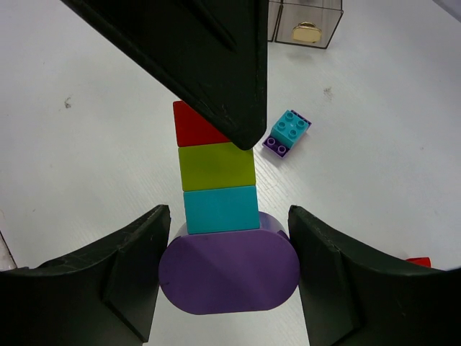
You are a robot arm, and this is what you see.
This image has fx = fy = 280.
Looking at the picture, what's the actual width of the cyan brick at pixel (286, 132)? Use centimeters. 3.2 centimeters
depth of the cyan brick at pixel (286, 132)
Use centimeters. 32.8 centimeters
